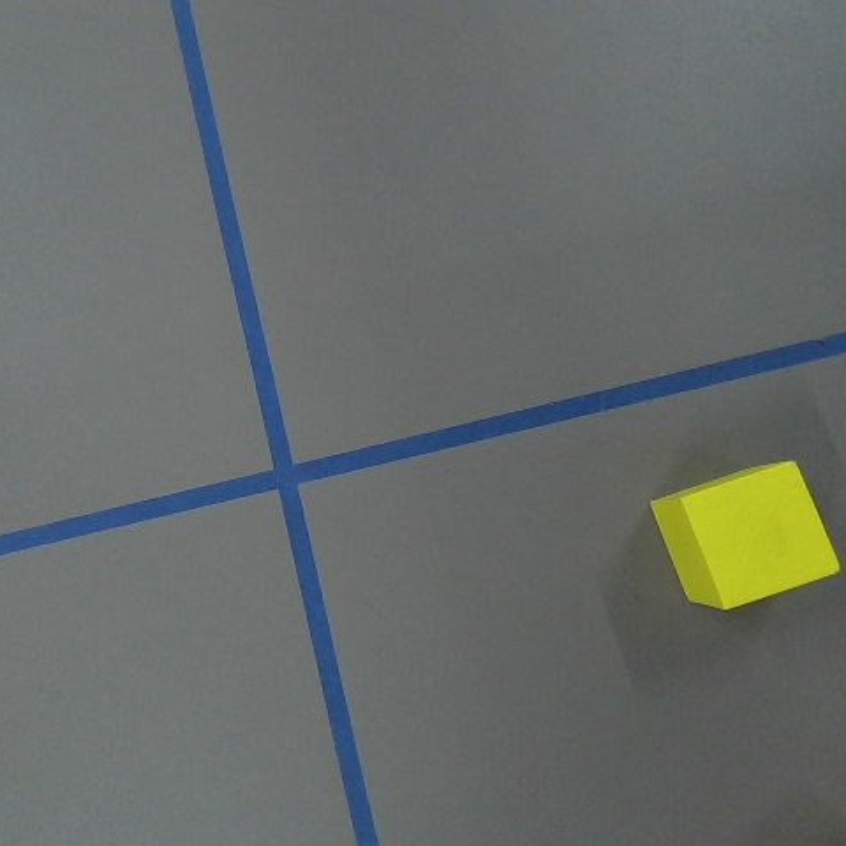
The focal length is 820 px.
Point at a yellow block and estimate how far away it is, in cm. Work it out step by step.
Position in the image: (746, 533)
Endpoints: (672, 562), (819, 512)
Apparent size = √((819 − 672)² + (562 − 512)²) = 155 px
True size ≈ 6.7 cm
Distance from the camera = focal length × true size / apparent size = 820 × 6.7 / 155 = 35.4 cm
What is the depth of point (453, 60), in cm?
42.5
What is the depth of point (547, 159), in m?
0.416
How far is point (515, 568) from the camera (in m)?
0.397
